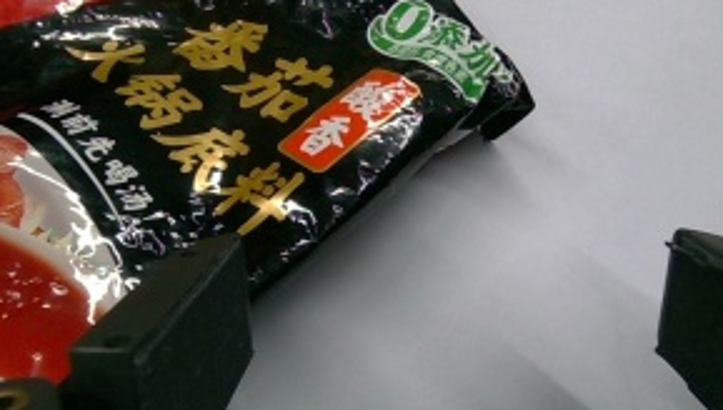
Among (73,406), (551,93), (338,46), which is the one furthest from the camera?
(551,93)

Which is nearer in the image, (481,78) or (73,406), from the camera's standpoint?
(73,406)

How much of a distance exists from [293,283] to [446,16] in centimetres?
7.9

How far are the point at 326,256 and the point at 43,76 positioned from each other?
79 mm

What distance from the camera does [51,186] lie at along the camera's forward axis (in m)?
0.112

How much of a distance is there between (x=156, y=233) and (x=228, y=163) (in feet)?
0.075

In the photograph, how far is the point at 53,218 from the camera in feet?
0.355

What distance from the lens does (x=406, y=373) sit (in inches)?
4.64

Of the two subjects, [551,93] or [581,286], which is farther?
[551,93]

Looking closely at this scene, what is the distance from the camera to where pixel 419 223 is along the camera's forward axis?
143 mm

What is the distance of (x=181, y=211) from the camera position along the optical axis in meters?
0.116

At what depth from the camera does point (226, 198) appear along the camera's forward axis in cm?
11.8

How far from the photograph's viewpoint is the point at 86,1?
0.152 m

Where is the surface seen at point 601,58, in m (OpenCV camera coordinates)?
(0.085, -0.052, 0.187)

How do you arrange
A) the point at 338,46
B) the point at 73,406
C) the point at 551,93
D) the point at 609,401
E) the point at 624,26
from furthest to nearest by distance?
1. the point at 624,26
2. the point at 551,93
3. the point at 338,46
4. the point at 609,401
5. the point at 73,406

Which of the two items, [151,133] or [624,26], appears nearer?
[151,133]

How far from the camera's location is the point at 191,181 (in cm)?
12.0

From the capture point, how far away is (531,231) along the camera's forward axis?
0.464ft

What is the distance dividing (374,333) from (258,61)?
0.253ft

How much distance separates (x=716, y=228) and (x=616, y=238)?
0.030 meters

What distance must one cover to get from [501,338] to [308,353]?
44 millimetres

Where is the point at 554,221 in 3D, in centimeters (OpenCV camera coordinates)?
(5.2, 0.4, 14.3)

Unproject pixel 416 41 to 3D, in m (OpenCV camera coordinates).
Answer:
(0.014, -0.042, 0.139)
